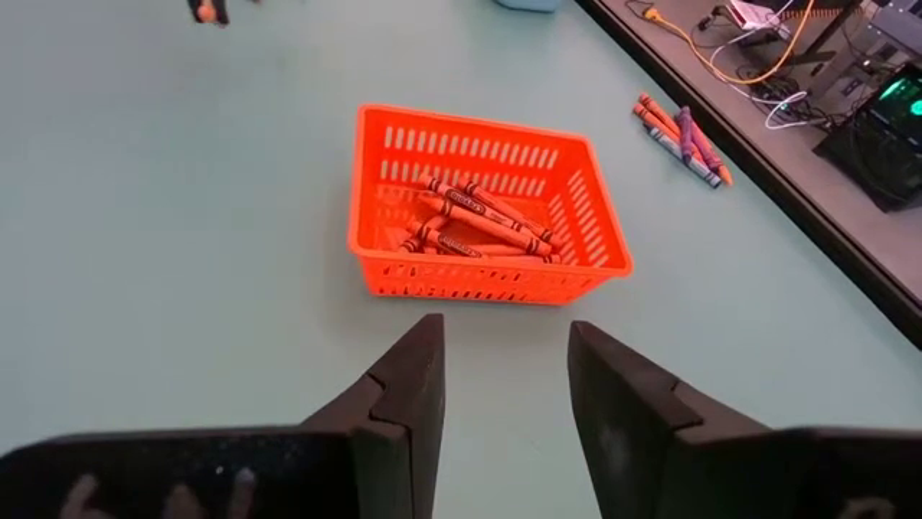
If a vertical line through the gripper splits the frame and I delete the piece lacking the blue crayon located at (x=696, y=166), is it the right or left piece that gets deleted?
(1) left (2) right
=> 1
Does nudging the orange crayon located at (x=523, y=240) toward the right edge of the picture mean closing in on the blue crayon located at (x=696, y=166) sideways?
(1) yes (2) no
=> 1
